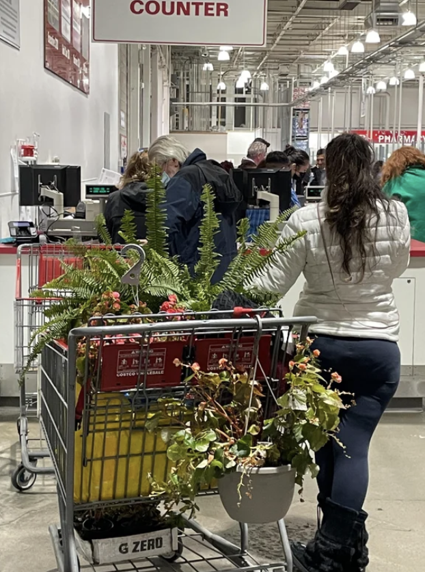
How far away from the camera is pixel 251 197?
628 cm

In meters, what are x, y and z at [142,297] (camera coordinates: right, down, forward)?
(-0.21, 0.03, 2.39)

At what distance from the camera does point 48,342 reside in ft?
7.63

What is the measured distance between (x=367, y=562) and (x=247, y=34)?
3431mm

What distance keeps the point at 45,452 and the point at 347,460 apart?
1.52 m

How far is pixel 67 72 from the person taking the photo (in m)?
7.18

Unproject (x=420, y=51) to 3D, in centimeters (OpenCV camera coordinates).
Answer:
(589, -664, 2292)

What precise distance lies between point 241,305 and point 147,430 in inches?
17.8

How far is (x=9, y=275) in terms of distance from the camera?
4.73 meters

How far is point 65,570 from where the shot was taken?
8.04 feet

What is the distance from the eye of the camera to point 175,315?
213 centimetres

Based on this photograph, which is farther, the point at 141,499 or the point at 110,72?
the point at 110,72

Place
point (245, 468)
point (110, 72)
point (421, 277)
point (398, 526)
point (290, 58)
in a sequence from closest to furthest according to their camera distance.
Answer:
point (245, 468) < point (398, 526) < point (421, 277) < point (110, 72) < point (290, 58)

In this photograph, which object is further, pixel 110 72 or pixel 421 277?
pixel 110 72

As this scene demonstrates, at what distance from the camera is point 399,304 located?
489cm

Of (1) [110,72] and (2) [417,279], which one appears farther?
(1) [110,72]

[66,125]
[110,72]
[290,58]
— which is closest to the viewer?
[66,125]

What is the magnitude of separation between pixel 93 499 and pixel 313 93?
74.2 feet

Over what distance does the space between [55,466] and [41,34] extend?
181 inches

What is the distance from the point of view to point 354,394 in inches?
111

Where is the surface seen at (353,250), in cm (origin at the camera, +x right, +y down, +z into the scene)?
(48, -12, 276)

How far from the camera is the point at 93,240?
491 cm

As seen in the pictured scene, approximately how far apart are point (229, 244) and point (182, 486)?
197 cm
